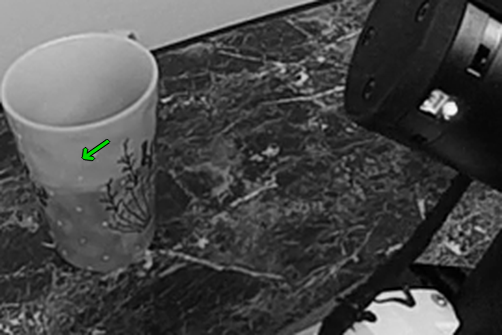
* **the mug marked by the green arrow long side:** 15.5 cm
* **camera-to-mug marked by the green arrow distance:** 34.0 cm
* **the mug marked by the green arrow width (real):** 7.9 cm
